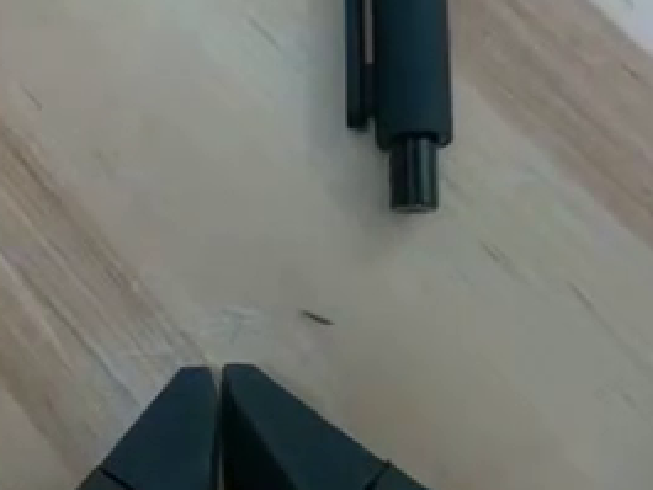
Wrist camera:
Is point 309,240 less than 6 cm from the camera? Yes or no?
no

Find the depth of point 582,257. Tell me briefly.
I'd say 11.6 cm.

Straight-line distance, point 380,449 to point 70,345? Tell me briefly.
Straight line: 4.6 cm.

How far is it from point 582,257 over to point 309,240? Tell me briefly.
3.6 cm

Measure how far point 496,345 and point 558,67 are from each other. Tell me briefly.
Estimated: 4.0 cm.

